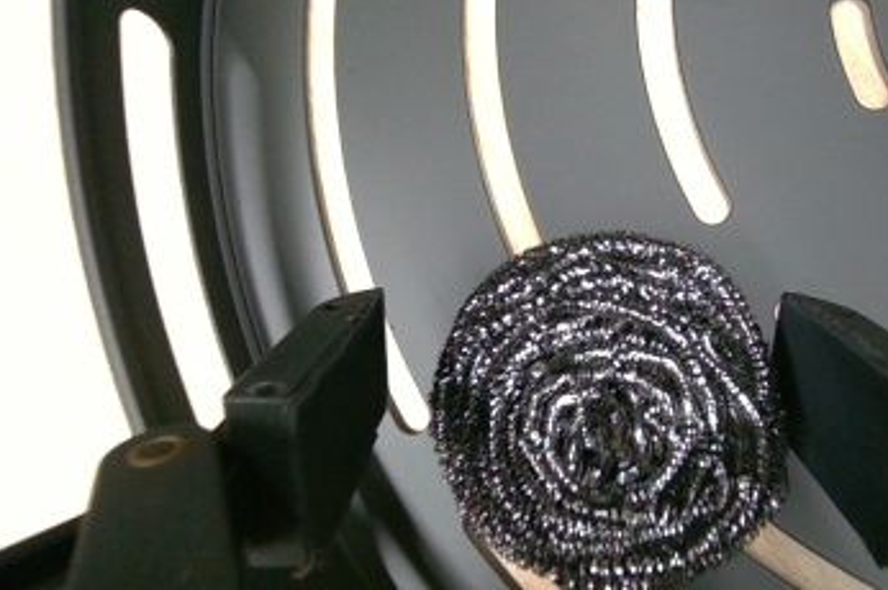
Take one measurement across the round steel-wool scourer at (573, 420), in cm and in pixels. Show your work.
Physical size ≈ 4.6 cm
Opposite edges: (437, 449), (769, 379)
Size in pixels = √((769 − 437)² + (449 − 379)²) = 339 px
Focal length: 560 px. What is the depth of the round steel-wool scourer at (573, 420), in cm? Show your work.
Depth = focal length × physical size ÷ size in pixels = 560 × 4.6 ÷ 339 = 7.6 cm
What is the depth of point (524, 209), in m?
0.125
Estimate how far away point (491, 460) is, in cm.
7.5
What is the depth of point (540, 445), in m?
0.072
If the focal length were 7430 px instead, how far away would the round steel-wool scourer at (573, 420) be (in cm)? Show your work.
Depth = focal length × physical size ÷ size in pixels = 7430 × 4.6 ÷ 339 = 100.8 cm
